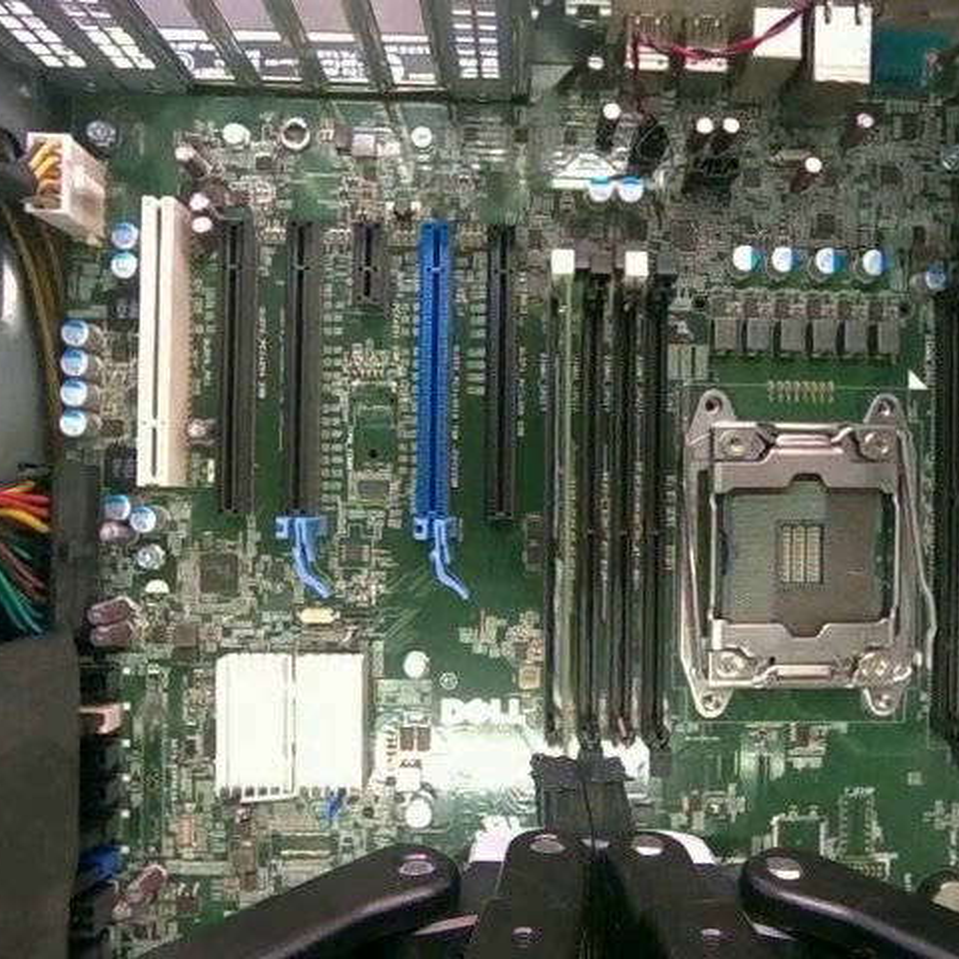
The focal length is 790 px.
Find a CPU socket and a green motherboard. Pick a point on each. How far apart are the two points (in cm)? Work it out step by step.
CPU socket: at (798, 534), depth: about 25.0 cm
Green motherboard: at (844, 774), depth: about 25.3 cm
Offset across the image: about 7.9 cm
Depth offset = 25.3 - 25.0 = 0.3 cm
Straight-line distance = sqrt(offset across the image^2 + depth offset^2) = sqrt(7.9^2 + 0.3^2) = 7.9 cm
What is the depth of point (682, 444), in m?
0.250
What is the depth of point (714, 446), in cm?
24.7
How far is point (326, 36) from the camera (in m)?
0.217
